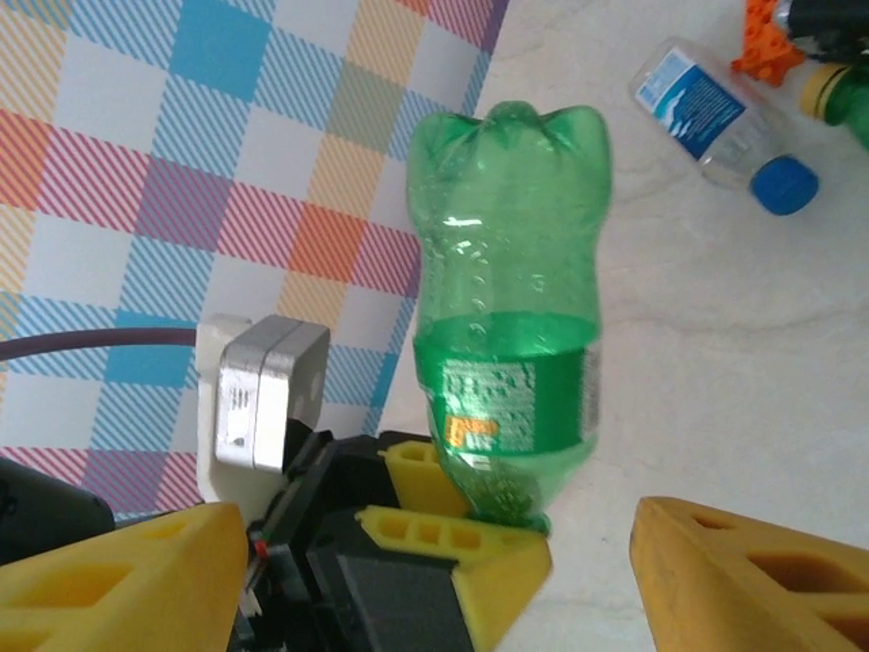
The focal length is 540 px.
<question>I'm curious how wide the green bottle at (509, 298) is.</question>
<answer>5.6 cm.</answer>
<question>what is distance of the green bottle at (509, 298) to the camera</question>
<answer>15.4 cm.</answer>
<question>What is the real-world size of the green bottle at (509, 298) at its longest?</question>
<answer>13.4 cm.</answer>
